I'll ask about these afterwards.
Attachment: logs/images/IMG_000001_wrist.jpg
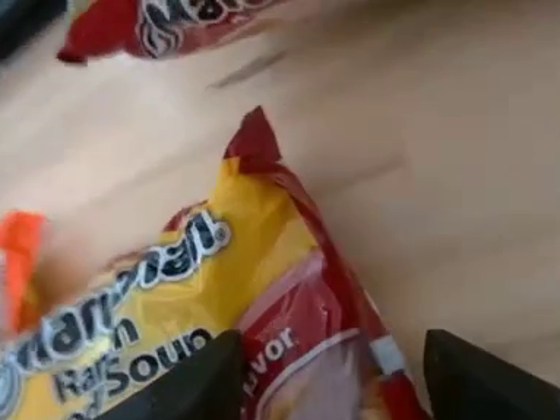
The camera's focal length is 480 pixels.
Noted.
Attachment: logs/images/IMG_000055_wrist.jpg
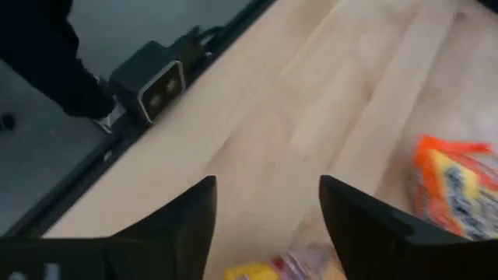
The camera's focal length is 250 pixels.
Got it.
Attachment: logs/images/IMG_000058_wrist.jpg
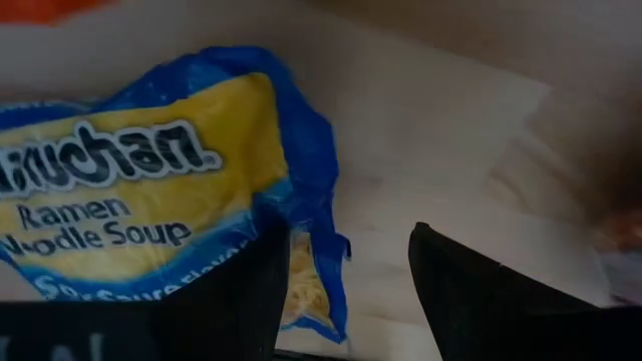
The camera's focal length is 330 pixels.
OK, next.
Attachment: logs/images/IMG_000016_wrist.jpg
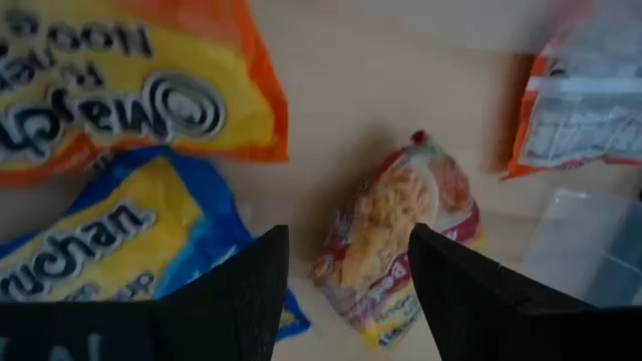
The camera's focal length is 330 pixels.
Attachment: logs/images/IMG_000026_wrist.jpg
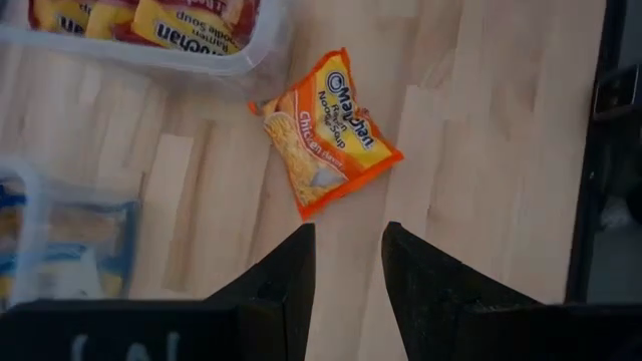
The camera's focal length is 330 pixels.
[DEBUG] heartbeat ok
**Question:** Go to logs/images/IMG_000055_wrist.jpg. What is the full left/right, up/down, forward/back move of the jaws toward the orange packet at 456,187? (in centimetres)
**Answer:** 15.8 centimetres right; 5.0 centimetres down; 8.0 centimetres forward.

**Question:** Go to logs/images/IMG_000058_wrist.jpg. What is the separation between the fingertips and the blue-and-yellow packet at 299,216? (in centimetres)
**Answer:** 2.1 centimetres.

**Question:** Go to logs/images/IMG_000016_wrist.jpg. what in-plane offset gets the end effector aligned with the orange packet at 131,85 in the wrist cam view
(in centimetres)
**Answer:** 6.7 centimetres left; 5.0 centimetres up.

